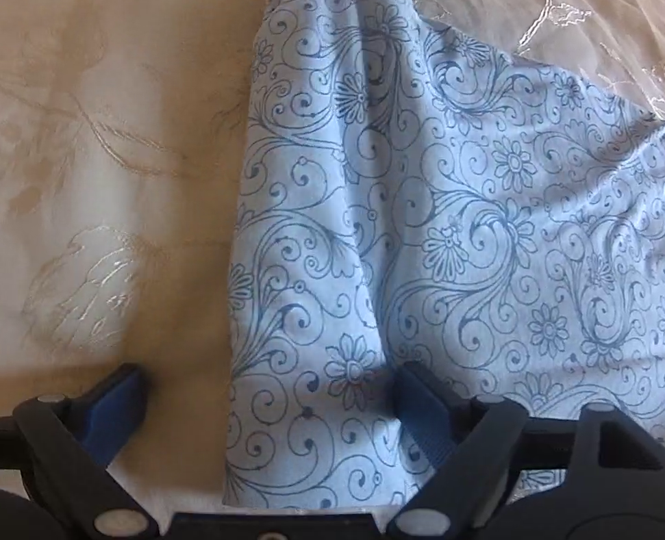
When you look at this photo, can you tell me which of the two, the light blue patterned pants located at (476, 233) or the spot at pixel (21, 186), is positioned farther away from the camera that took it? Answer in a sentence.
Of the light blue patterned pants located at (476, 233) and the spot at pixel (21, 186), the one farther from the camera is the light blue patterned pants located at (476, 233).
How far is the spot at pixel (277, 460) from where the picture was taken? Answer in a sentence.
In this image, the depth of the spot at pixel (277, 460) is roughly 132 mm.
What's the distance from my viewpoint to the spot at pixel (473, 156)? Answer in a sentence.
The depth of the spot at pixel (473, 156) is 175 mm.
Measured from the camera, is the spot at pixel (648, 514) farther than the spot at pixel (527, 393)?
no
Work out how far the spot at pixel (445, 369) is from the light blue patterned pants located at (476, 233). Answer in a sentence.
A string stretched from the spot at pixel (445, 369) to the light blue patterned pants located at (476, 233) would measure 48 mm.
